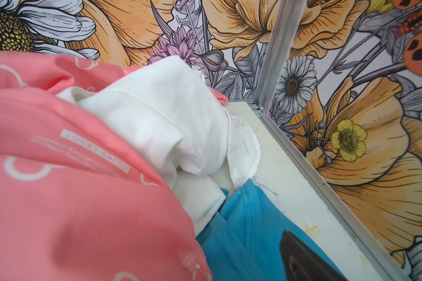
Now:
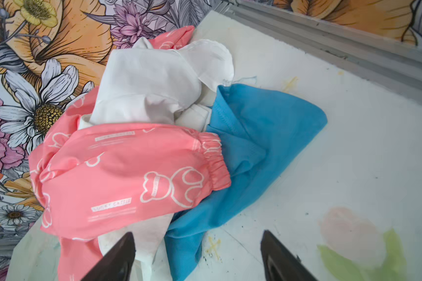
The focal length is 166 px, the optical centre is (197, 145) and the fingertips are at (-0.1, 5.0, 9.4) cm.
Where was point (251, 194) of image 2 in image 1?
out of view
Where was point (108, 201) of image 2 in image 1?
out of view
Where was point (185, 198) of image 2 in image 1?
out of view
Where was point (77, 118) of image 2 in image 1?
[63, 78]
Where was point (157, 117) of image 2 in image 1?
[168, 166]
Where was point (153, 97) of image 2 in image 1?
[188, 144]
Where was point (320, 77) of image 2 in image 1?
[341, 247]
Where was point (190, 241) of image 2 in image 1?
out of view
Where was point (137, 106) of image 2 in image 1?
[164, 138]
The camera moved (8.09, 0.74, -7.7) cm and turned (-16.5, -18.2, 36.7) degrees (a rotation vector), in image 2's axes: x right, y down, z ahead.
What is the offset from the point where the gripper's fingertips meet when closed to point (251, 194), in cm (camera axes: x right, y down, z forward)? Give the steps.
Same point in image 1: out of view, so can't triangulate
Depth by eye: about 19.2 cm
Right of the camera: about 6.2 cm
Down from the camera: about 5.3 cm
Offset = (right, down, depth) - fingertips = (6.2, 5.3, 19.2) - (-0.1, 5.0, 9.4) = (6.3, 0.3, 9.8) cm
Between the fingers? no
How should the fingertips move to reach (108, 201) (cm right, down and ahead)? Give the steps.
Same point in image 1: out of view, so can't triangulate
Depth by eye: about 15.6 cm
Right of the camera: about -8.3 cm
Down from the camera: about 4.9 cm
Offset = (right, down, depth) - fingertips = (-8.3, 4.9, 15.6) - (-0.1, 5.0, 9.4) = (-8.2, -0.1, 6.2) cm
Between the fingers? no
